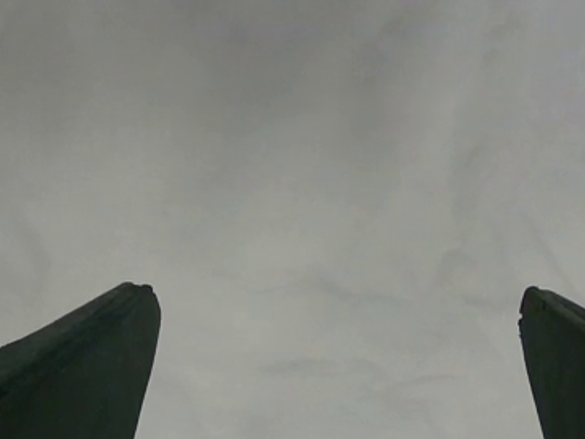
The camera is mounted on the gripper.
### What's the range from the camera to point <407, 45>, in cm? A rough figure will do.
21 cm

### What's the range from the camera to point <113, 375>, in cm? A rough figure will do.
12 cm

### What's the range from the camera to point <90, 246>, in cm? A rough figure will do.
22 cm

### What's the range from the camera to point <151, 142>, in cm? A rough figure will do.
20 cm

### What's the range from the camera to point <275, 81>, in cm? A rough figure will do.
20 cm

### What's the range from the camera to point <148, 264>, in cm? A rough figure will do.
22 cm

